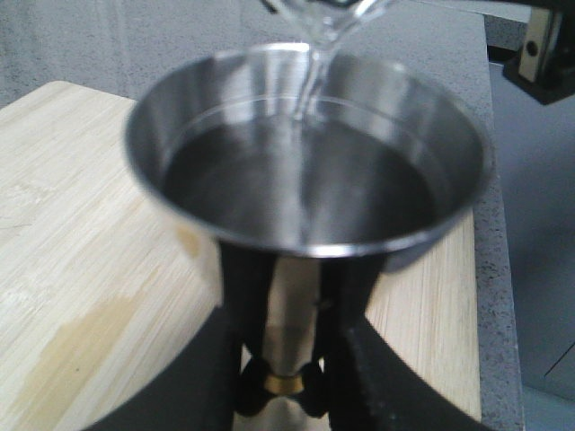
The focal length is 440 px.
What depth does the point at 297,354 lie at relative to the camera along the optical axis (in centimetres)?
9.3

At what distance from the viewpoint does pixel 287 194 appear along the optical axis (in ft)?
0.390

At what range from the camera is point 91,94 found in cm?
29.3

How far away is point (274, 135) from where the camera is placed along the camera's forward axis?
118mm

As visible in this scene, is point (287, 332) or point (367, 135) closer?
point (287, 332)

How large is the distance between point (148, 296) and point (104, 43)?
308mm

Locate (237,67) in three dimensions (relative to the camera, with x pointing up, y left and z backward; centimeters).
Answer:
(3.2, 1.2, -10.9)

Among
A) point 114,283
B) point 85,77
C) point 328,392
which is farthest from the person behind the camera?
point 85,77

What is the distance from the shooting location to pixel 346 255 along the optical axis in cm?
6.1

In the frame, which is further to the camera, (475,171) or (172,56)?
(172,56)

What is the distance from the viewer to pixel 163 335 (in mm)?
166

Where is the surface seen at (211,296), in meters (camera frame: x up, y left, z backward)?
(-0.041, 0.031, -0.181)

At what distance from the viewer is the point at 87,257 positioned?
18.9cm

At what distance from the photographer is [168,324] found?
16.9cm

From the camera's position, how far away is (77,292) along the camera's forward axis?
0.175 metres

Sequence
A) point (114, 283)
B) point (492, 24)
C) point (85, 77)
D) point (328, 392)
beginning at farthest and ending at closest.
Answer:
point (492, 24), point (85, 77), point (114, 283), point (328, 392)

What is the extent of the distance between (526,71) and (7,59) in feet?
1.228

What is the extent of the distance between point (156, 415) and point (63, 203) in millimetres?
175

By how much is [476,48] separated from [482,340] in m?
0.401

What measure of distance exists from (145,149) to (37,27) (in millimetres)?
407

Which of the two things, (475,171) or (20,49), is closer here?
(475,171)

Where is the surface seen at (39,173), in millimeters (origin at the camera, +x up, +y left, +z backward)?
(12, 126, -227)

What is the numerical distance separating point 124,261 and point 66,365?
0.157 ft
